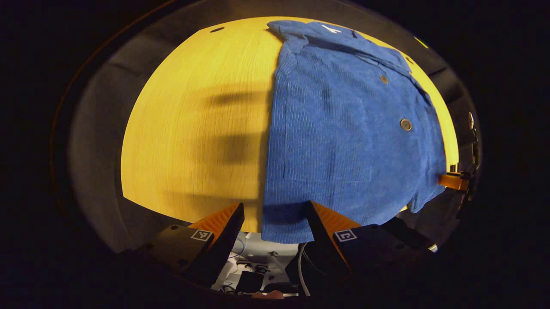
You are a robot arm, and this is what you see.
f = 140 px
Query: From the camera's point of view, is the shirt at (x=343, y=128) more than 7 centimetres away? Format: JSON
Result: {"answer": true}
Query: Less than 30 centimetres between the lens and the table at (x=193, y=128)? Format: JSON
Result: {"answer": true}
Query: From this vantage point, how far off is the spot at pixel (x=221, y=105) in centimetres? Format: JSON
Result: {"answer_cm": 16.0}
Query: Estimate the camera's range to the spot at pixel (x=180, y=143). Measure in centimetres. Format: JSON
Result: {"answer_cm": 15.6}
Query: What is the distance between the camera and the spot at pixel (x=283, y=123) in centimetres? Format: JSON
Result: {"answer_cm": 15.4}
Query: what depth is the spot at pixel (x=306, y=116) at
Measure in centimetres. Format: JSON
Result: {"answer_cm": 15.5}
